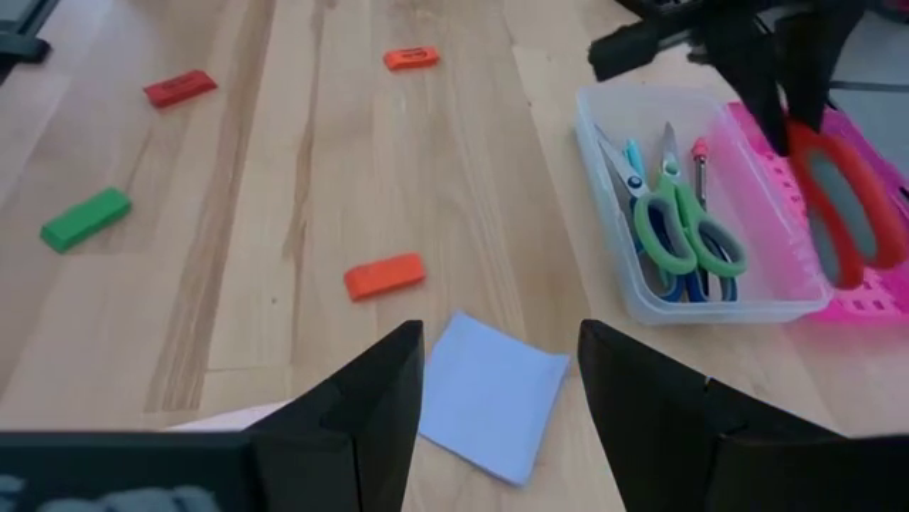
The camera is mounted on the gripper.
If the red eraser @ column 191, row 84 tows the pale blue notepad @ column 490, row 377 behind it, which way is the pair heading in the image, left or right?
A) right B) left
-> B
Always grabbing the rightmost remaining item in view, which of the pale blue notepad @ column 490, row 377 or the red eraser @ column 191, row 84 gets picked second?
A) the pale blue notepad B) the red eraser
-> B
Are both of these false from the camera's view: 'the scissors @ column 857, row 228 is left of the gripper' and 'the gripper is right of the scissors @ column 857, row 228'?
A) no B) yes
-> B
